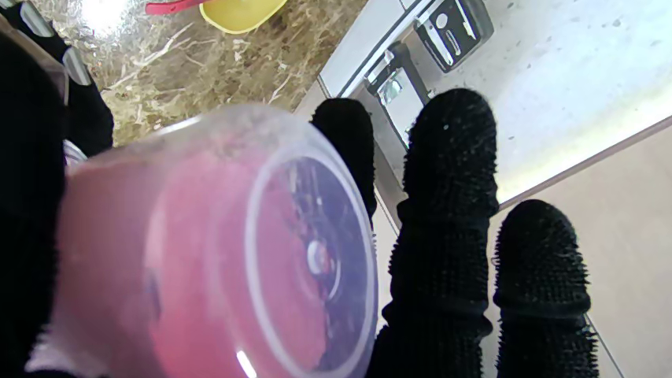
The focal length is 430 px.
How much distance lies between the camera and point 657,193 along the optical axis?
0.49 m

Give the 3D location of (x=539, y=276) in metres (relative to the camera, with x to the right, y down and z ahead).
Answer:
(0.049, 0.021, 0.110)

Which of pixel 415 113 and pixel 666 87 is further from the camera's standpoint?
pixel 415 113

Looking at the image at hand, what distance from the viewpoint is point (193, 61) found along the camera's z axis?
0.54 meters

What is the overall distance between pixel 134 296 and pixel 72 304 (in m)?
0.01

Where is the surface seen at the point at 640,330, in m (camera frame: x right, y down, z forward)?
(0.351, 0.165, 0.525)

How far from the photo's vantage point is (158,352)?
6.0cm

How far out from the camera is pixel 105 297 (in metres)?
0.06

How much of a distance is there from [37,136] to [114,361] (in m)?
0.04

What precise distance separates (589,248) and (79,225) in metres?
0.61

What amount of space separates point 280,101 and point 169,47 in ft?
0.99

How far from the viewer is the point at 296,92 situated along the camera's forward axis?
78.1 centimetres

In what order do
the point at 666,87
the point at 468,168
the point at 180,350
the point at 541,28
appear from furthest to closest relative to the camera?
1. the point at 541,28
2. the point at 666,87
3. the point at 468,168
4. the point at 180,350

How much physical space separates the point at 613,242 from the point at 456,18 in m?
0.36

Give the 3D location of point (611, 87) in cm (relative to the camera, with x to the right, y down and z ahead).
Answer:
(30.6, -11.3, 51.4)

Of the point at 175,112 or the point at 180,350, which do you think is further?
the point at 175,112

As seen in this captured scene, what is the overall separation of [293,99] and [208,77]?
0.23m

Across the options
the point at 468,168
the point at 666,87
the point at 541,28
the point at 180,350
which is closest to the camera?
the point at 180,350

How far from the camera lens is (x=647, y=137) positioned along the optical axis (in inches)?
19.44

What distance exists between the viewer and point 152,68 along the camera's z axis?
0.51 meters

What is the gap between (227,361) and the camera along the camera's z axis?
6.3 centimetres

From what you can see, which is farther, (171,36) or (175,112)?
(175,112)

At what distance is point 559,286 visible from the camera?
0.11 m
